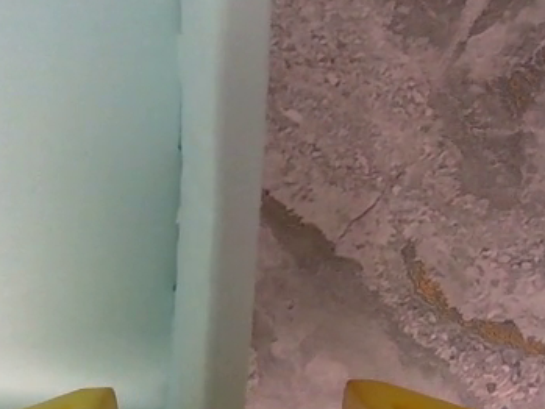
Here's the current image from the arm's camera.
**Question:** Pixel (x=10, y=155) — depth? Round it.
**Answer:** About 4in.

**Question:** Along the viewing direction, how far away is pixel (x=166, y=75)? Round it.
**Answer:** About 4in.

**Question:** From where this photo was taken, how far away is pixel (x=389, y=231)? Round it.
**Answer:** About 5in.

